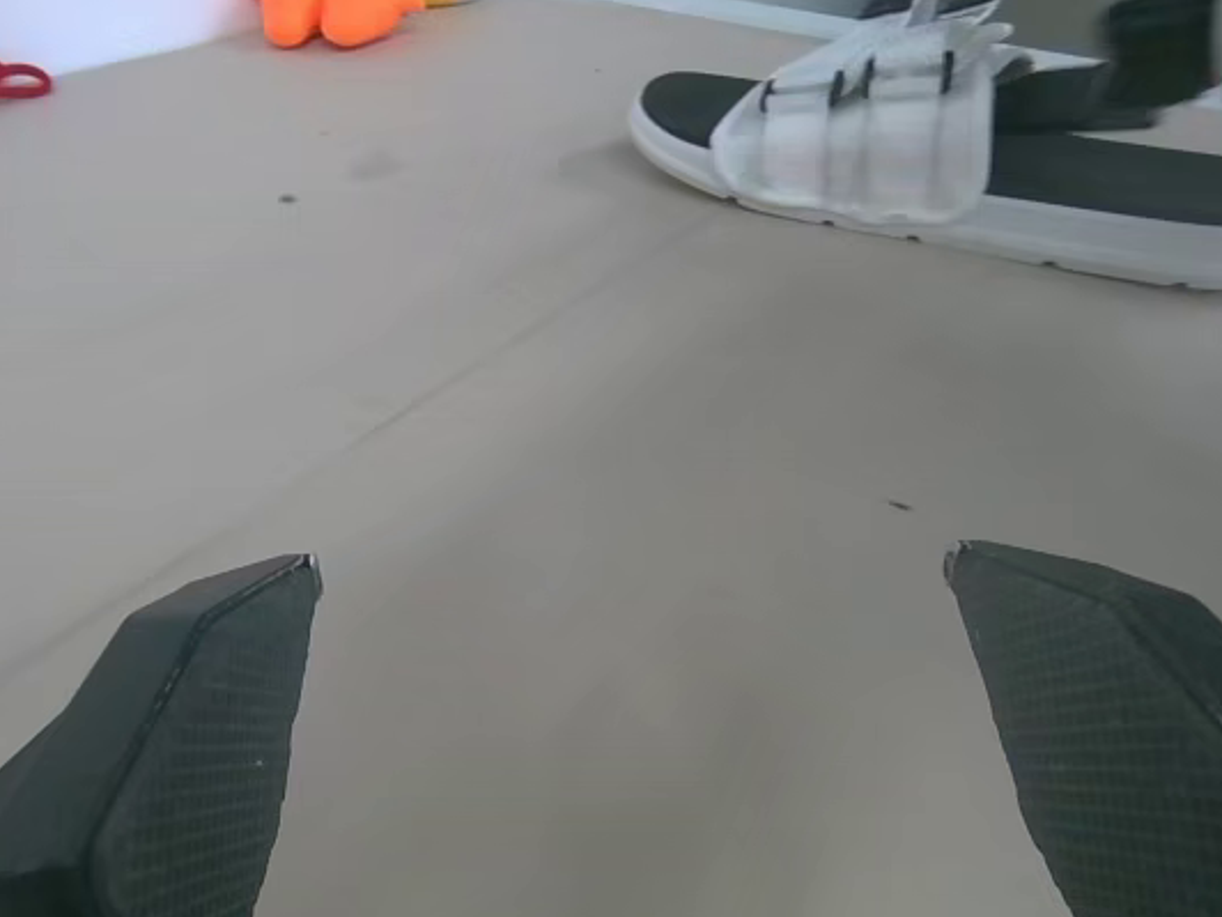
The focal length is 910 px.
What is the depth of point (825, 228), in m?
0.363
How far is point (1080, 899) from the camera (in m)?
0.077
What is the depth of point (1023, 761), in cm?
8.8
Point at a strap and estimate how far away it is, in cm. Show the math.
Position in the image: (867, 132)
Opposite edges: (747, 96), (990, 133)
Apparent size = sqrt((990 - 747)**2 + (133 - 96)**2) = 246 px
Actual size ~ 8.9 cm
Depth = focal length * actual size / apparent size = 910 * 8.9 / 246 = 32.9 cm
